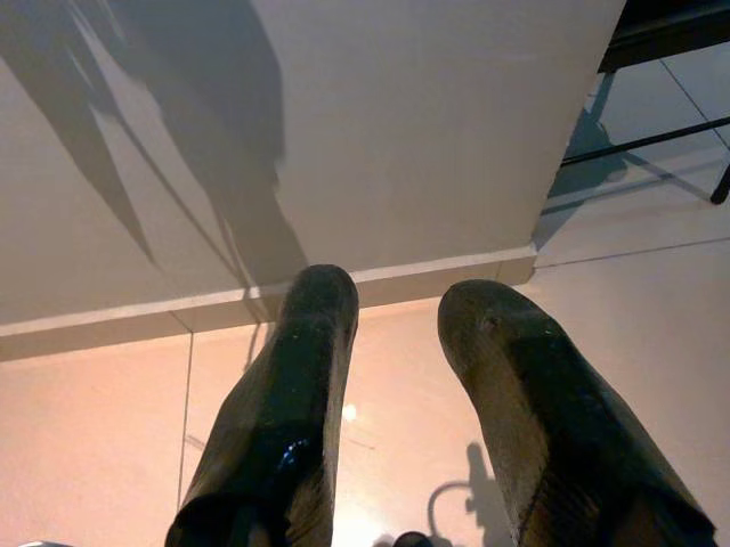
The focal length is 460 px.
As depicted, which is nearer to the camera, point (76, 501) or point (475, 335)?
point (475, 335)

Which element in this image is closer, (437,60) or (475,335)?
(475,335)

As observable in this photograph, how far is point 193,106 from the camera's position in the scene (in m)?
0.456

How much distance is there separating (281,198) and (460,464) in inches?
17.84

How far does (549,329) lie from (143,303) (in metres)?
0.796

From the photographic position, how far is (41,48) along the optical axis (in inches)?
15.47

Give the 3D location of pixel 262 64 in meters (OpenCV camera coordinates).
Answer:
(-0.094, -0.187, 0.425)

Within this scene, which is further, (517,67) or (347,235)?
(347,235)

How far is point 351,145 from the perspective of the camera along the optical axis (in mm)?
518

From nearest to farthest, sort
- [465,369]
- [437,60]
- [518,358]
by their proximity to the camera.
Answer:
[518,358] < [465,369] < [437,60]

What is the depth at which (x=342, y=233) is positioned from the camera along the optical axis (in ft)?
2.154

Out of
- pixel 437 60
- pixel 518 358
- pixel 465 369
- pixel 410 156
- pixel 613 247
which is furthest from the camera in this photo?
pixel 613 247

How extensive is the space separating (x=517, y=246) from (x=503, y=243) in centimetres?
3.1

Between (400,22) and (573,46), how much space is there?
0.173 m

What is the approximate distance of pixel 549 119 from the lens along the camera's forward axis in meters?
0.517

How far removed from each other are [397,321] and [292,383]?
712 mm

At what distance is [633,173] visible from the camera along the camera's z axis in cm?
88.7

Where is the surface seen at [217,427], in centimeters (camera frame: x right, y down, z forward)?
(-2.0, 2.2, 6.2)

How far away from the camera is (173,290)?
28.98 inches

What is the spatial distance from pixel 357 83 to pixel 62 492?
0.731m

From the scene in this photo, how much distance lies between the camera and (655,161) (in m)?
0.893

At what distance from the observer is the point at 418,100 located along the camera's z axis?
0.478 m

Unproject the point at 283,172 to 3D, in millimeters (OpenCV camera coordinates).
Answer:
(-95, -110, 542)
